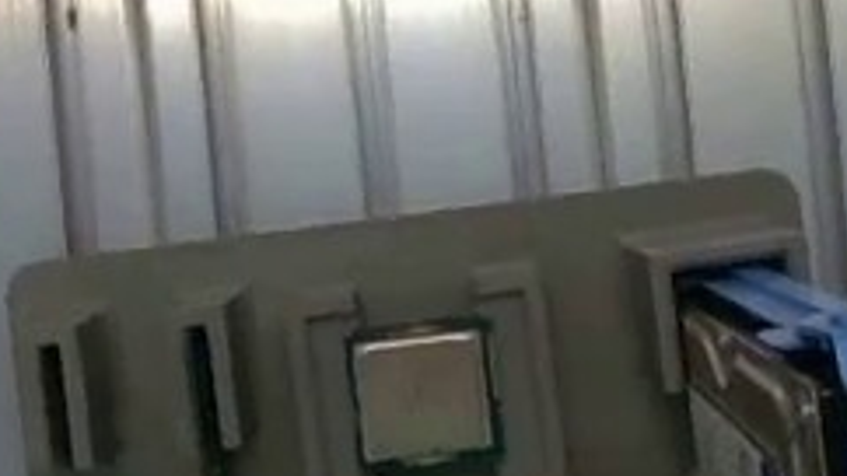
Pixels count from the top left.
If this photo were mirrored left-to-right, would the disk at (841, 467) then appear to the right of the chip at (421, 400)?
no

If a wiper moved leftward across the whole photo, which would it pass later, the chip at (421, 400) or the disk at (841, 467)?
the chip

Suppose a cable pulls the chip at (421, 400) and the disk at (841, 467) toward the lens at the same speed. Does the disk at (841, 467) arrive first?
yes

